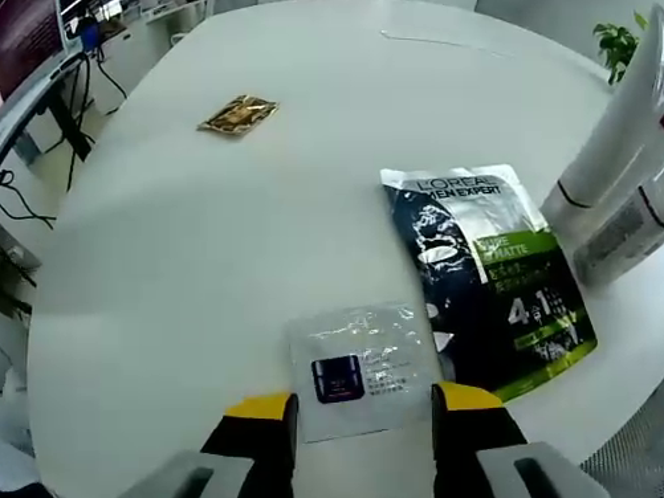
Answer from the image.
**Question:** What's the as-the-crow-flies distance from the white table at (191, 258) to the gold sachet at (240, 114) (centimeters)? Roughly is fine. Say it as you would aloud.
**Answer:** Sixteen centimetres

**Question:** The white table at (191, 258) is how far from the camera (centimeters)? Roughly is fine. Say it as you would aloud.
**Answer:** Sixteen centimetres

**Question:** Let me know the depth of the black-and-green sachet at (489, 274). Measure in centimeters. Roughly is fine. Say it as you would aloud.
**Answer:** Fourteen centimetres

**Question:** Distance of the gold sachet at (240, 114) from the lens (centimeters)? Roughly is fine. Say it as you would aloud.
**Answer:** Twenty-four centimetres

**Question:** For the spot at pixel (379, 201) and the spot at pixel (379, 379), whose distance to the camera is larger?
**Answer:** The spot at pixel (379, 201)

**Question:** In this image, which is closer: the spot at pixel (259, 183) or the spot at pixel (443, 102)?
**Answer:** The spot at pixel (259, 183)

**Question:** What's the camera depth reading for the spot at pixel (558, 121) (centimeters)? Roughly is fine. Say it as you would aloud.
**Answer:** Twenty-five centimetres

